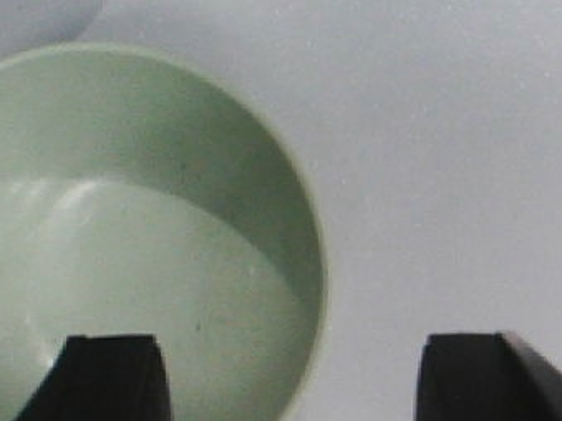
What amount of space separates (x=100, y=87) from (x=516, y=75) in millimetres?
134

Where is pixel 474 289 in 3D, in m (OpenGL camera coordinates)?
(0.062, -0.025, -0.265)

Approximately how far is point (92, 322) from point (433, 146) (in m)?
0.127

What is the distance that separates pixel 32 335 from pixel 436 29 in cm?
16.8

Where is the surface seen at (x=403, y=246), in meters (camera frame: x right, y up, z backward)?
(0.040, -0.012, -0.268)

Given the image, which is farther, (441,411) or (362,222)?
(362,222)

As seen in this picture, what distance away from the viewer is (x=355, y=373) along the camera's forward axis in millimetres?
267

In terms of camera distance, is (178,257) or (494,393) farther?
(178,257)

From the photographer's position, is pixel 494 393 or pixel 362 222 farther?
pixel 362 222

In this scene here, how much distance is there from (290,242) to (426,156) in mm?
60

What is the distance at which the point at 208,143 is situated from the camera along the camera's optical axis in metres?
0.245

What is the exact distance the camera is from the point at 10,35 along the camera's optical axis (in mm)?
285

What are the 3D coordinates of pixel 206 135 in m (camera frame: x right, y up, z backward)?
(-0.022, 0.022, -0.241)

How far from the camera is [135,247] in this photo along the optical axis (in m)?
0.275

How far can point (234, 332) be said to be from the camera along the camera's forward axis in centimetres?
26.3

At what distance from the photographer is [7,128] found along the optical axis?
0.792 ft

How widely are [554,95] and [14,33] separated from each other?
0.186m

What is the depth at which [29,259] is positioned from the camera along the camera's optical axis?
277 millimetres

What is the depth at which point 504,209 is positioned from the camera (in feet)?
0.872

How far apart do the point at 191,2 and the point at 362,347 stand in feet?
0.427

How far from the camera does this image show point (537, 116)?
0.267 meters
